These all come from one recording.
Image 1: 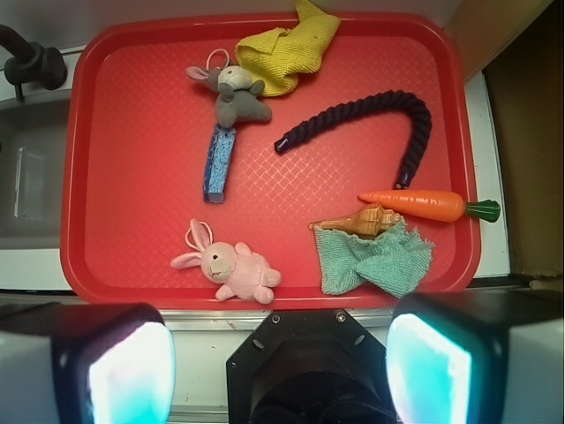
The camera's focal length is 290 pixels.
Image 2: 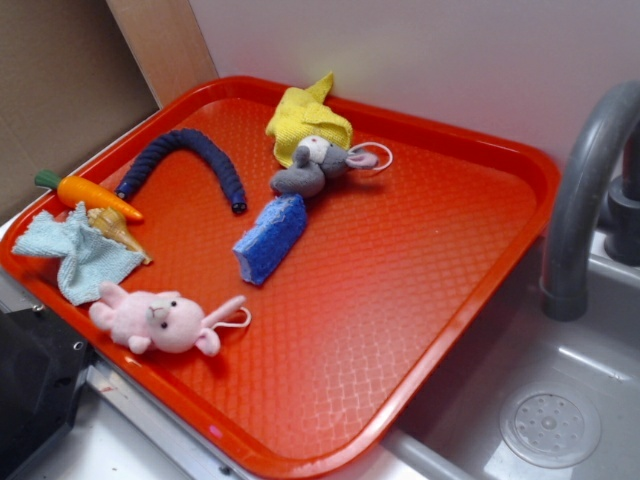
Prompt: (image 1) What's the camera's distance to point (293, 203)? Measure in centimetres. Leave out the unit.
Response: 29.1

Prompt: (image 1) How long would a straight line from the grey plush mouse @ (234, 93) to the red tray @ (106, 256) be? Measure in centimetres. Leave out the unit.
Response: 20.5

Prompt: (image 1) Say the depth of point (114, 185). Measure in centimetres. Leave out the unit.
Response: 29.5

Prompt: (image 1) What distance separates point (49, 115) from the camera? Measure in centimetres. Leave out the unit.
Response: 30.7

